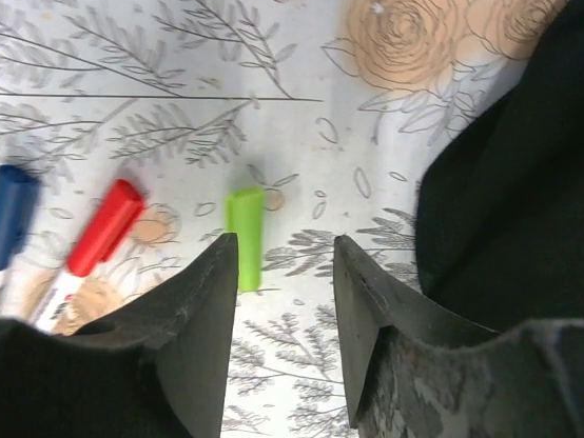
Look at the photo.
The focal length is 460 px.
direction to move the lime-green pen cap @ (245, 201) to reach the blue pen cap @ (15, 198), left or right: left
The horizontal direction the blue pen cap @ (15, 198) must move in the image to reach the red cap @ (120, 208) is right.
